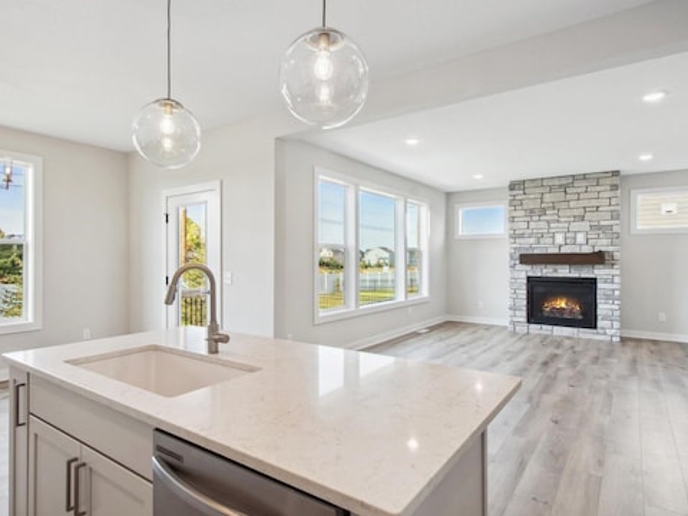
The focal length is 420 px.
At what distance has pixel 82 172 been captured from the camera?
4.89 m

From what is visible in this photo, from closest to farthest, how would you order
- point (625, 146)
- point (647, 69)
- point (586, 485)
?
1. point (586, 485)
2. point (647, 69)
3. point (625, 146)

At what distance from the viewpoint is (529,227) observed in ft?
24.4

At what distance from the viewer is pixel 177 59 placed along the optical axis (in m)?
2.94

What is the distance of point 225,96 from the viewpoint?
3.67 metres

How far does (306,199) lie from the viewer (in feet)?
15.6

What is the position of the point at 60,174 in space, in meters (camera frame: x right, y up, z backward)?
(-3.27, 0.97, -4.68)

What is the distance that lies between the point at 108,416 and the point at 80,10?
7.61 ft

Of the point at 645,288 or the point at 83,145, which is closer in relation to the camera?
the point at 83,145

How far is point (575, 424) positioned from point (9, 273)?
560 centimetres

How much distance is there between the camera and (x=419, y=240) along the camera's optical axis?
7.77 meters

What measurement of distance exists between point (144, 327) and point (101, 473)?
4.45 meters

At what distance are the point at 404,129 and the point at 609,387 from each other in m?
3.32

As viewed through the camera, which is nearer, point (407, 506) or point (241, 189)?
point (407, 506)

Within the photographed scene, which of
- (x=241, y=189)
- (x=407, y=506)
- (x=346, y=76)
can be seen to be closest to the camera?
(x=407, y=506)

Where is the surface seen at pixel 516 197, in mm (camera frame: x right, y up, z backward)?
(3009, 1067, -7542)

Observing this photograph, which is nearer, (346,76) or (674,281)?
(346,76)

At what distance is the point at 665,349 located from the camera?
243 inches

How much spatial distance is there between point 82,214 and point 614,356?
22.8 feet

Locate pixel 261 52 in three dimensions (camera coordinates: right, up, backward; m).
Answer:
(-0.58, 1.42, -2.88)

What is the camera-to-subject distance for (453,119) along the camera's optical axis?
4235 millimetres

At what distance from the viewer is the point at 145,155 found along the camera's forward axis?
2.24 metres

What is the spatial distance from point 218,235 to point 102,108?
5.31 feet
